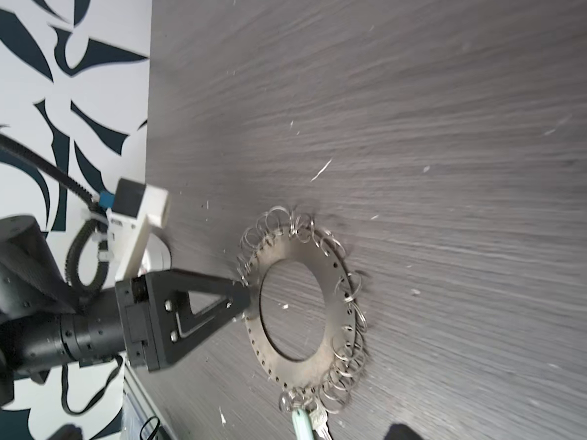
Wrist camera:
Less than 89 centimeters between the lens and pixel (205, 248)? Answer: yes
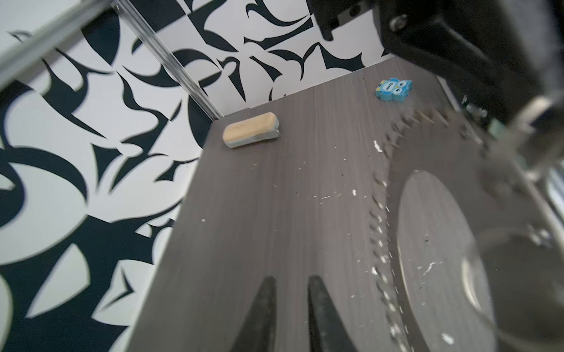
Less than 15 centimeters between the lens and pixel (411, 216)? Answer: no
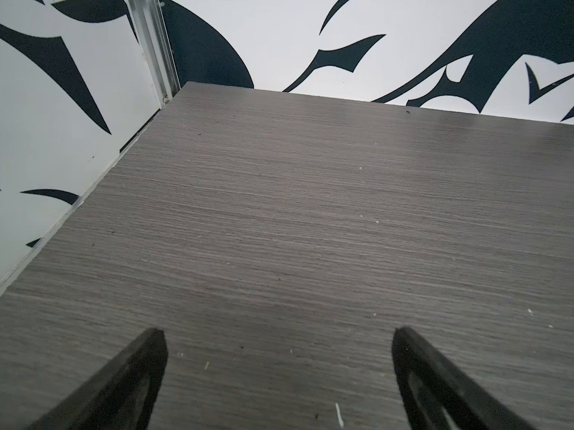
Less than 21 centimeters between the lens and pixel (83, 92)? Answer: no
